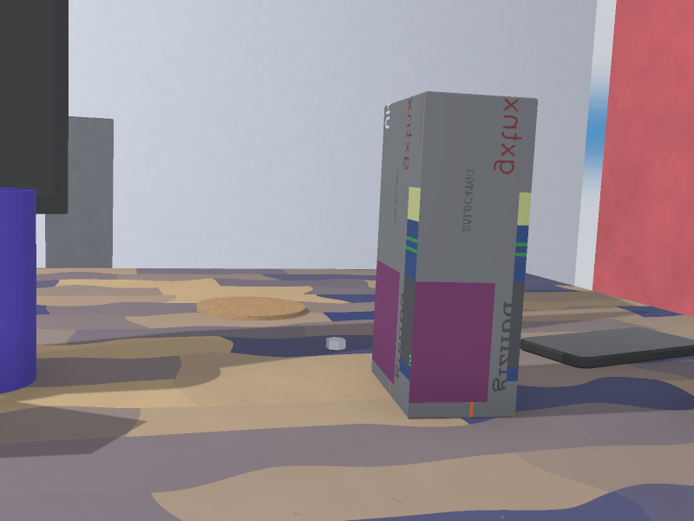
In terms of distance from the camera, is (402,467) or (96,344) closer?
(402,467)

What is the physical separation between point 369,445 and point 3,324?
0.691 ft

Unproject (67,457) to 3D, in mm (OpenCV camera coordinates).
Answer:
(-122, 86, 330)

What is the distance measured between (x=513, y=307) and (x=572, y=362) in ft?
0.50

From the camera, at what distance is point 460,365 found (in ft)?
1.32

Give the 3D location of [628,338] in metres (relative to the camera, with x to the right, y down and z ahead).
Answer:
(0.223, 0.062, 0.600)

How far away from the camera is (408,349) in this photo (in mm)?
404

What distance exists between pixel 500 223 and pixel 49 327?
14.46 inches

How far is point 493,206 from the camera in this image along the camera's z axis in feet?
1.30

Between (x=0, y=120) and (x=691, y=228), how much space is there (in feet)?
2.66

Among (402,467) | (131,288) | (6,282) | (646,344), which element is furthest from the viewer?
(131,288)

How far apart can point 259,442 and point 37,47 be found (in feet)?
1.06

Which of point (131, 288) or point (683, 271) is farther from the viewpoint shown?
point (683, 271)

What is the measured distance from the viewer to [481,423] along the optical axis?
401mm

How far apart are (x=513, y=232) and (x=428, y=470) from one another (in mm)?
136

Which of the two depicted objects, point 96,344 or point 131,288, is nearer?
point 96,344

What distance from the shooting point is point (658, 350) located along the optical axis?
0.56 m

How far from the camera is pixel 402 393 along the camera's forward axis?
0.41 metres

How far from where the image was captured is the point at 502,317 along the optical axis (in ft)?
1.33

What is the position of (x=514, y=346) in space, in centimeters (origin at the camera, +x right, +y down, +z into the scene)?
(9.1, 4.6, 40.7)

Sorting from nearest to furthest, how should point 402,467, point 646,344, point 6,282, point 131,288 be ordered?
point 402,467
point 6,282
point 646,344
point 131,288

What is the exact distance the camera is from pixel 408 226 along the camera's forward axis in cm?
41.0

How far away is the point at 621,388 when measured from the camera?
48.2 centimetres
